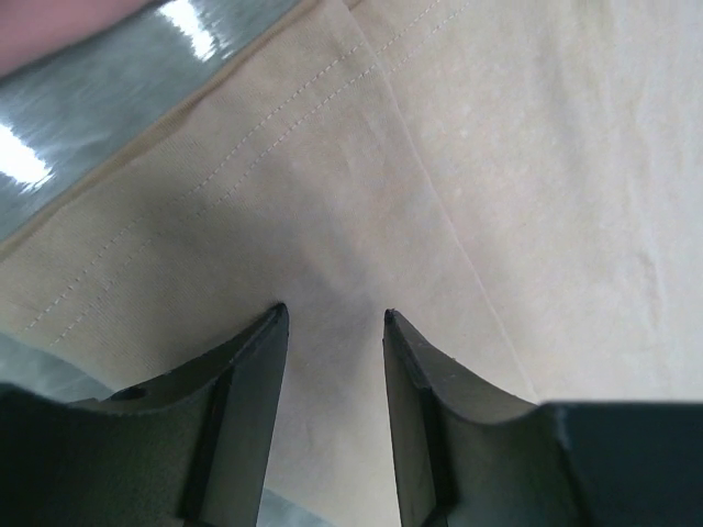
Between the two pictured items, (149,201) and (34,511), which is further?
(149,201)

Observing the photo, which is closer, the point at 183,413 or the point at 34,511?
the point at 34,511

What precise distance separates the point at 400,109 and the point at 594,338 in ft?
0.62

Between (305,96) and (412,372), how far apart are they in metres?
0.09

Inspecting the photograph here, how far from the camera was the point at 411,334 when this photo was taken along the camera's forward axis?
0.12m

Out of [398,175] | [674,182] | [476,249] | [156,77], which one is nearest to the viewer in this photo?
[156,77]

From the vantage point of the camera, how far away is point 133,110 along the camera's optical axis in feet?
0.36

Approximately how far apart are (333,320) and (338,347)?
13mm

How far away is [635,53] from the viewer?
17.6cm

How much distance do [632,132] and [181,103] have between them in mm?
192

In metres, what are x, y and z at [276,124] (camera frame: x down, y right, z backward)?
(-0.042, -0.022, -0.127)

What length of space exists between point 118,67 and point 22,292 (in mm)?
65

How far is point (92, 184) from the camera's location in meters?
0.11

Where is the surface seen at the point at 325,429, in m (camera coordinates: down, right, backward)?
(0.069, -0.010, -0.182)

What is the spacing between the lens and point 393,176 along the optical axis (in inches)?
5.89

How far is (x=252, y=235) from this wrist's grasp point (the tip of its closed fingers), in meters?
0.04

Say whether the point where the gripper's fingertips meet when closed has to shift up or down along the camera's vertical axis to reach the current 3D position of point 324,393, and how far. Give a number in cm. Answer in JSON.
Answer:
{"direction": "down", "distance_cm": 3.4}

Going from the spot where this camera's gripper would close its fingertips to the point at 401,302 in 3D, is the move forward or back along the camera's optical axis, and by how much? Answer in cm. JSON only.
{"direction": "forward", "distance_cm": 2.4}

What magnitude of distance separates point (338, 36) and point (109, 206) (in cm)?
8.1

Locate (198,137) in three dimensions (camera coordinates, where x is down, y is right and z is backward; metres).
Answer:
(-0.036, -0.042, -0.119)

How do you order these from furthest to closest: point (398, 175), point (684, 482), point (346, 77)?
point (398, 175)
point (346, 77)
point (684, 482)

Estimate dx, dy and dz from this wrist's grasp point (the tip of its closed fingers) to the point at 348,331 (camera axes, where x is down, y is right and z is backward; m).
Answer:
(0.007, 0.005, -0.018)

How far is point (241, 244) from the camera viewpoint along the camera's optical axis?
0.14m

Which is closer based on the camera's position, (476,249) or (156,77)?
(156,77)

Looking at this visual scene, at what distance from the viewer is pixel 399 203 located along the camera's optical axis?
0.15 metres

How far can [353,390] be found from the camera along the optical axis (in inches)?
7.10

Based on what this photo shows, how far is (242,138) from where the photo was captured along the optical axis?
4.90 inches
